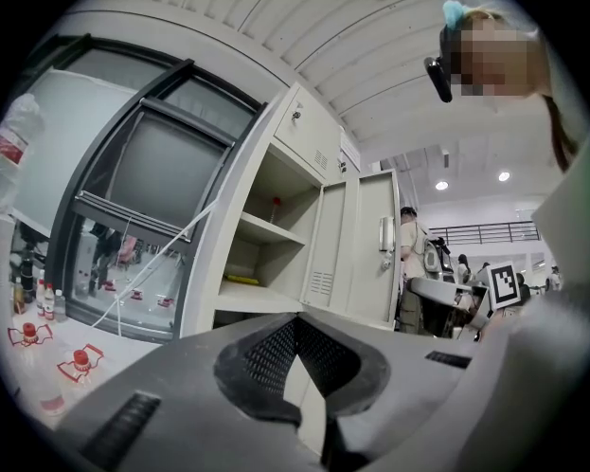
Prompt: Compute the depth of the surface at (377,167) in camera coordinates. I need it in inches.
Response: The camera is 97.7 in from the surface at (377,167).

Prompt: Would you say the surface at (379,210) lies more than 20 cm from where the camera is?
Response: Yes.

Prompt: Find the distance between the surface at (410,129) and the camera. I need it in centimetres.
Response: The surface at (410,129) sits about 119.5 cm away.

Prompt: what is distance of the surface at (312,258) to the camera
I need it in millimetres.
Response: Around 457 mm.

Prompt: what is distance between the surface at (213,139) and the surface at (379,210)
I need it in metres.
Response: roughly 1.253 m

